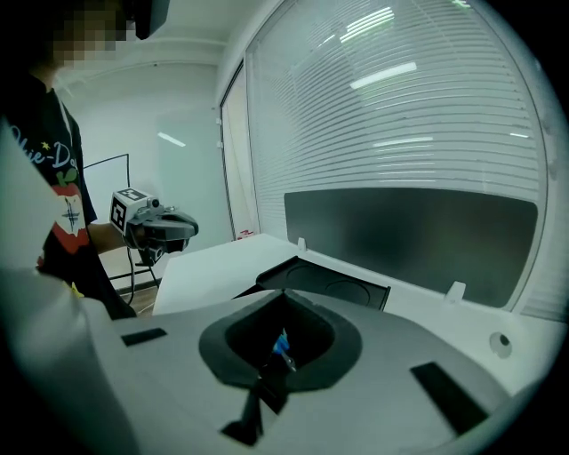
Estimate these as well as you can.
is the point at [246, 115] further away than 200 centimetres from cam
no
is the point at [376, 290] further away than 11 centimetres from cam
yes
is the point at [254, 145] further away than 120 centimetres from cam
no
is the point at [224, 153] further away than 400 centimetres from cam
no
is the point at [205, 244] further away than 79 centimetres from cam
yes
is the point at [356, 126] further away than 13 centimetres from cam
yes
